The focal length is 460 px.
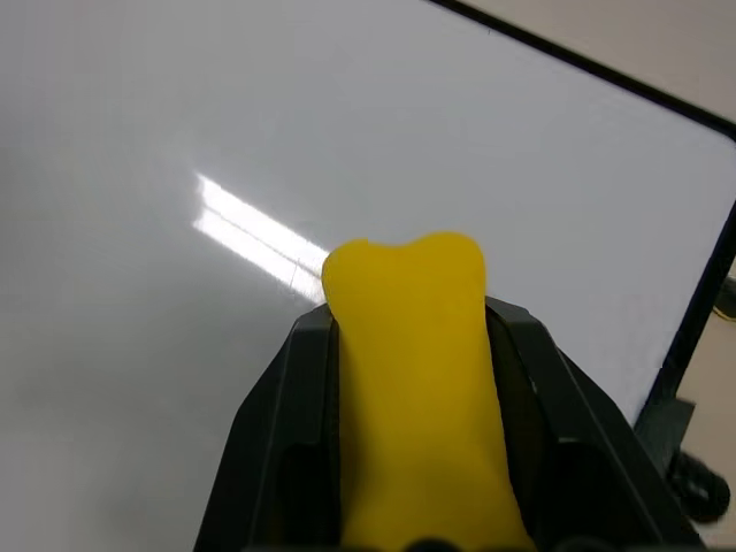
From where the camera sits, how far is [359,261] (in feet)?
0.308

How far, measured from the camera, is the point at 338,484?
7.0 cm

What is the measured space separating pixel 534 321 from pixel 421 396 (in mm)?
24

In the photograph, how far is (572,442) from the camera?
60mm

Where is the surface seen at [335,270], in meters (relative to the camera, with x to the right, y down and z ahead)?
(-0.005, -0.001, 0.093)

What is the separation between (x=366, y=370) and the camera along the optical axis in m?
0.082

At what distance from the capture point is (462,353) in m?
0.083

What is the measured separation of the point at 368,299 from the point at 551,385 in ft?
0.121

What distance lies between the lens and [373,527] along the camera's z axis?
0.230 feet

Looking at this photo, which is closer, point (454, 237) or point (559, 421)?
point (559, 421)

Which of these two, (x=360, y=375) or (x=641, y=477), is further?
(x=360, y=375)

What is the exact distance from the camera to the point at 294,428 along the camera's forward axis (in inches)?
2.42

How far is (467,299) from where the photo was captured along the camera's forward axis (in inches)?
3.48

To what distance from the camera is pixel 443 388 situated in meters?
0.079

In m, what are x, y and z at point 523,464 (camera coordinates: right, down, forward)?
(0.024, 0.028, 0.068)

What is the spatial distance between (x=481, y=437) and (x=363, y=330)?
2.8cm

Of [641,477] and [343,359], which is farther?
[343,359]

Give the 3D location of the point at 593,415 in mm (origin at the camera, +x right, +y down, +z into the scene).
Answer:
(32, 20, 63)

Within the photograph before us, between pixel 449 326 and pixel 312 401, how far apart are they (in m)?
0.032

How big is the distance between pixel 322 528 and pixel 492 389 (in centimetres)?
3.6
